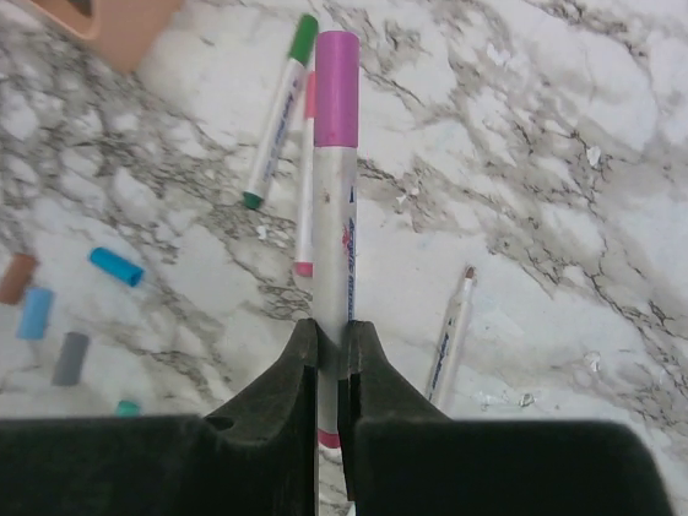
| farther of the point at [388, 386] and the point at [380, 238] | the point at [380, 238] |
| depth of the point at [11, 55] | 31.8 centimeters |
| range to the point at [285, 364] | 10.5 centimeters |
| the point at [45, 403] camera range | 29.3 centimeters |
| estimated depth of the point at [85, 155] | 30.7 centimeters |
